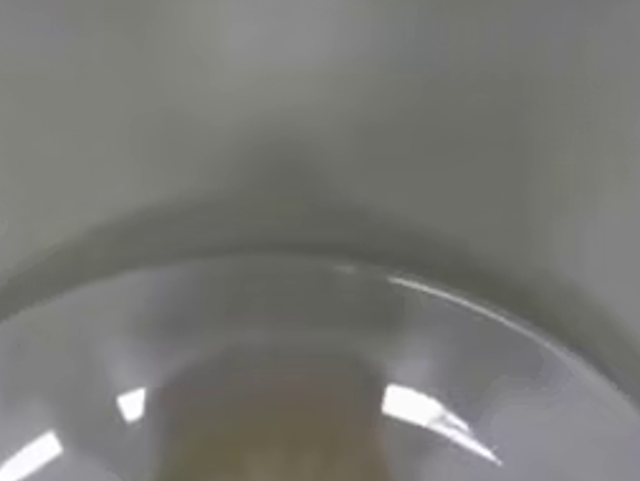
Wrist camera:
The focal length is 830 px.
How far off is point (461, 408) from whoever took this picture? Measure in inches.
around 9.7 inches
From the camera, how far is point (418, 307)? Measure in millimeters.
around 237 millimeters
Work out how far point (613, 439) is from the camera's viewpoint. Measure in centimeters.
around 24.9 centimeters
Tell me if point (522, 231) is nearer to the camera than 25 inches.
yes
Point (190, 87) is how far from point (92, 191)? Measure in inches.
around 1.7 inches
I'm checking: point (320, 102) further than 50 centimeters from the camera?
no
